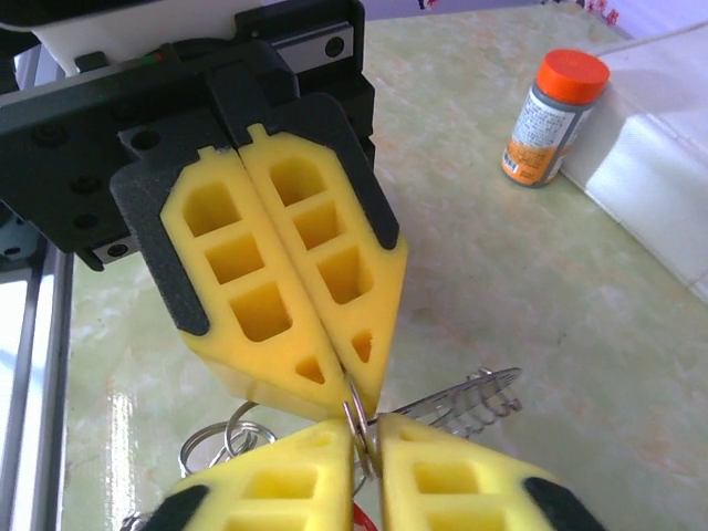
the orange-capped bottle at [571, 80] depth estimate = 12.7 inches.
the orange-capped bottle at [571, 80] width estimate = 1.9 inches.
